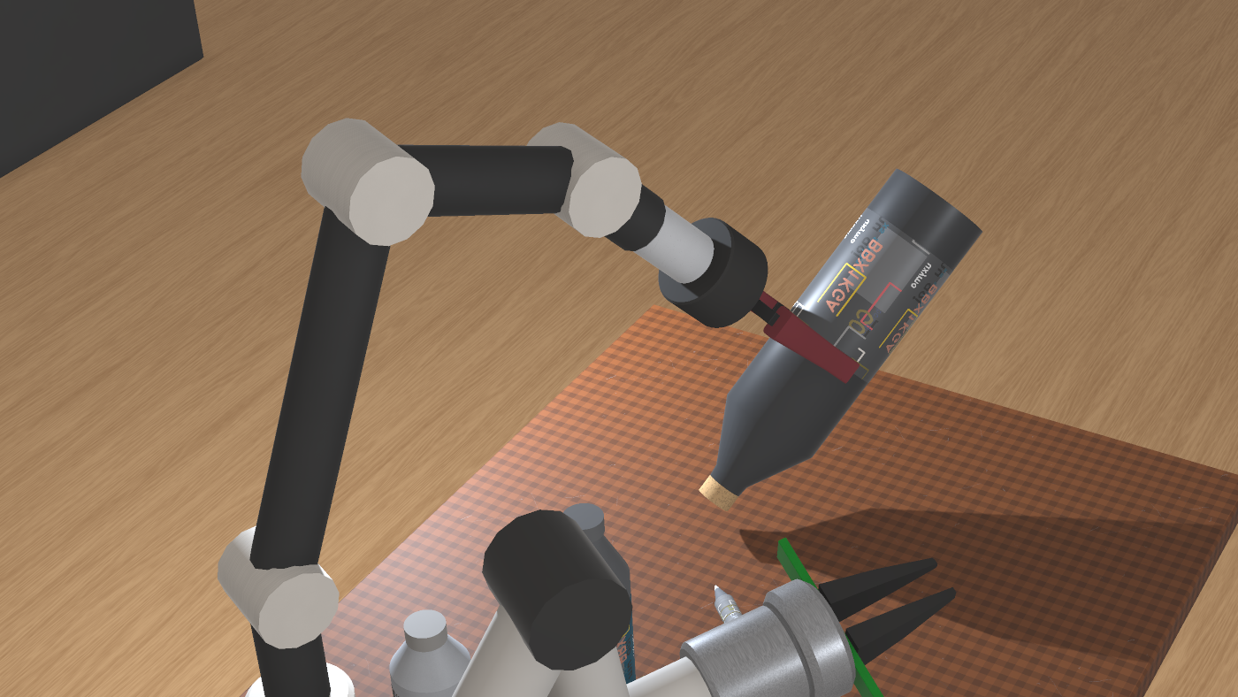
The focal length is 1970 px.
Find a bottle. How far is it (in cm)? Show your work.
Location: (850, 318)
Edge pixels: (713, 501), (941, 197)
Size in the image = sqrt((941 - 713)^2 + (501 - 197)^2) = 380 px
Actual size ≈ 31.1 cm
Distance = focal length * actual size / size in the image = 1970 * 31.1 / 380 = 161.2 cm
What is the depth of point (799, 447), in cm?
160.4
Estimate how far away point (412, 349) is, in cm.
316.5
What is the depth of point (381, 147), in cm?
126.4
